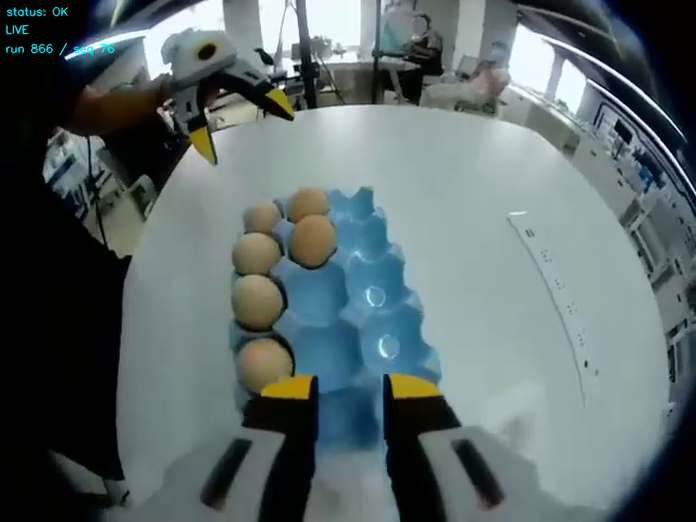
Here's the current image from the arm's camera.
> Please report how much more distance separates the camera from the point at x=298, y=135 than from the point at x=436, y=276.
17.1 centimeters
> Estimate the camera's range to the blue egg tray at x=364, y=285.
18.0 centimeters
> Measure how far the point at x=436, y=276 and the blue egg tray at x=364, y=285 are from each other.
7.9 centimeters
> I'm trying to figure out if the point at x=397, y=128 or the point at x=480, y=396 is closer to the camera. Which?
The point at x=480, y=396
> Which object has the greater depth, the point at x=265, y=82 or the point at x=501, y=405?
The point at x=265, y=82
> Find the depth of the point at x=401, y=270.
18.2 centimeters
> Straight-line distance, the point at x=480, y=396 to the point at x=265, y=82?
38.7 centimeters
